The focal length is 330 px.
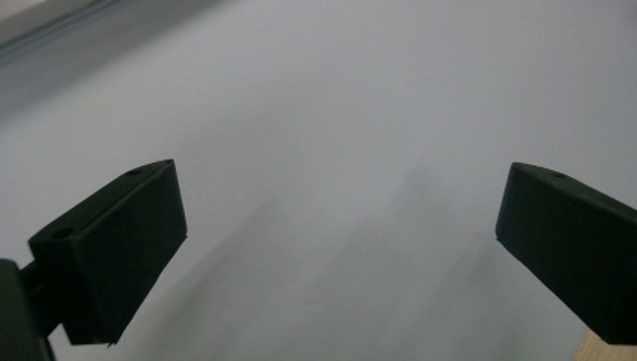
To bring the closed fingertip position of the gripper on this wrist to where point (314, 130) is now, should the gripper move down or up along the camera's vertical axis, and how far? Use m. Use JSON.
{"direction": "up", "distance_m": 0.028}

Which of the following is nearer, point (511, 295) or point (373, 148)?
point (511, 295)

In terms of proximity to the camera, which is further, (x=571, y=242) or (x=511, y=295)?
(x=511, y=295)

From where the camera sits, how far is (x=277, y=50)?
16.5 centimetres

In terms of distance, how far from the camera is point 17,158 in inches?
5.18

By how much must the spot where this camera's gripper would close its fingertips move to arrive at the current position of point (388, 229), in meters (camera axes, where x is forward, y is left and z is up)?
(0.010, -0.016, -0.012)

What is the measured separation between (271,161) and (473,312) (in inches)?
3.65

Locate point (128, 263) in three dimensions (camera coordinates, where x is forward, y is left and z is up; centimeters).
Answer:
(6.8, 4.0, -1.8)

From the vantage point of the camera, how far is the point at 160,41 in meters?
0.166

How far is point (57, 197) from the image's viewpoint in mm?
125

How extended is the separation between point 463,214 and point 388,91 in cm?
6.7

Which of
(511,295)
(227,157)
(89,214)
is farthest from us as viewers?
(227,157)

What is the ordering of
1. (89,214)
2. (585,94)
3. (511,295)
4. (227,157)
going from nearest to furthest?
(89,214)
(511,295)
(227,157)
(585,94)

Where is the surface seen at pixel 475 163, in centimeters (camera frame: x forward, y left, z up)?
(13.8, -6.8, 0.7)

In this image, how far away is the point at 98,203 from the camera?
0.217 ft

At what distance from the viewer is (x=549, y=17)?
0.187 metres

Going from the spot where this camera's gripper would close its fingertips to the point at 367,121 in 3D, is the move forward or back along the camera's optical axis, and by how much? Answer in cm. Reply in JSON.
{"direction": "forward", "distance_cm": 3.4}

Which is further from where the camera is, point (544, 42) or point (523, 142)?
point (544, 42)

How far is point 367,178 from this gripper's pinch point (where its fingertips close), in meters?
0.024

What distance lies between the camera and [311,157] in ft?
0.447

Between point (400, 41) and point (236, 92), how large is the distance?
9.0 centimetres

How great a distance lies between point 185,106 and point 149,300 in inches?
3.28

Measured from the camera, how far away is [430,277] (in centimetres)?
11.5

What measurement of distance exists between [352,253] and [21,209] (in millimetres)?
125

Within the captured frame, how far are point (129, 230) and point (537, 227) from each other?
9.4 centimetres

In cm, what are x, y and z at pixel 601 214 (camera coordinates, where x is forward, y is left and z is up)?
(6.4, -5.6, -0.7)

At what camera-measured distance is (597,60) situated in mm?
172
